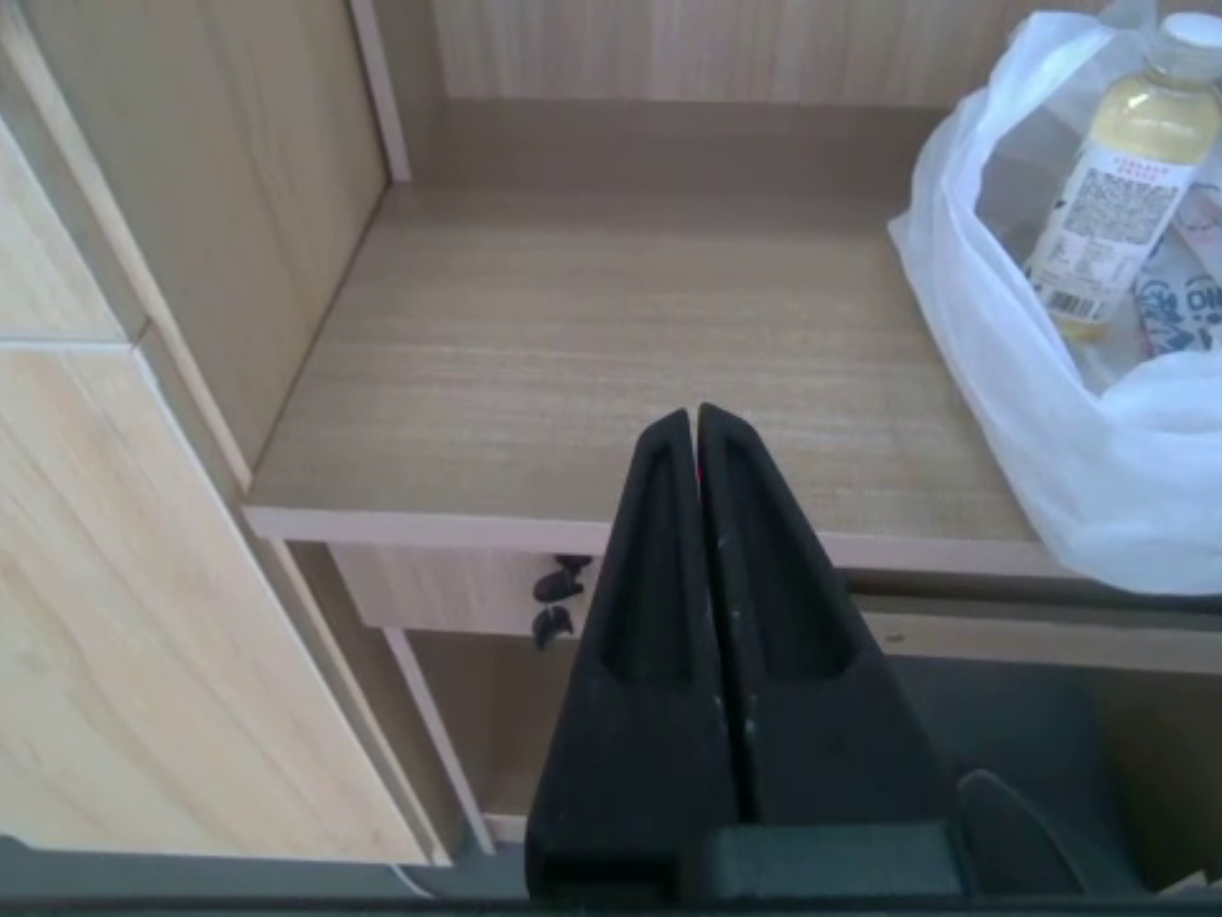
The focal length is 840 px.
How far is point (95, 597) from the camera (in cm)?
50.6
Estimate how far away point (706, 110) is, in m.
0.706
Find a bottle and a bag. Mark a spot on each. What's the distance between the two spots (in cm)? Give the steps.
Bottle: pixel (1157, 123), depth ≈ 43.2 cm
Bag: pixel (1167, 454), depth ≈ 34.5 cm
Offset across the image ≈ 18.0 cm
Depth offset = 43.2 − 34.5 = 8.7 cm
Straight-line distance = √(offset across the image² + depth offset²) = √(18.0² + 8.7²) = 20.0 cm
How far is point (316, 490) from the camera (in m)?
0.439
